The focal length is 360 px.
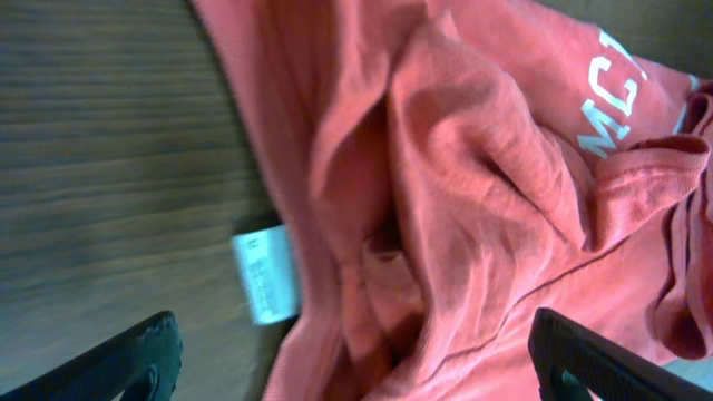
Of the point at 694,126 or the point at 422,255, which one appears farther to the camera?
the point at 694,126

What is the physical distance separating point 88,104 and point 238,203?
0.05m

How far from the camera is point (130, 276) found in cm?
11.5

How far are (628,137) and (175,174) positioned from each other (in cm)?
23.5

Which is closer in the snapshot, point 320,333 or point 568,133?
point 320,333

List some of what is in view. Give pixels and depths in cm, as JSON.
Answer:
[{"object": "white label", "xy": [265, 273], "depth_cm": 12.9}]

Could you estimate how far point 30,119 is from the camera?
101 millimetres

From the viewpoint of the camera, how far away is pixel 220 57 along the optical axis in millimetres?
120

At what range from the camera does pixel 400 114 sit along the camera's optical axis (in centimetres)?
12.9

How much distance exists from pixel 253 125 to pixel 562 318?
10.6cm

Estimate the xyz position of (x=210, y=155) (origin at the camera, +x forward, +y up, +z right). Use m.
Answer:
(0.122, 0.016, -0.050)

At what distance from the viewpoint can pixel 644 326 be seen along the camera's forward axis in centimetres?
23.9

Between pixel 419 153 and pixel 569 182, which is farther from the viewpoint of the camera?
pixel 569 182

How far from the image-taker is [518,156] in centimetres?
13.6

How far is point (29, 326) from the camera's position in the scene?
0.344ft

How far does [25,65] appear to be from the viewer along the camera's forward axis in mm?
100

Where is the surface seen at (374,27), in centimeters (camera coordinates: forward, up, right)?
(12.9, 6.2, 0.6)
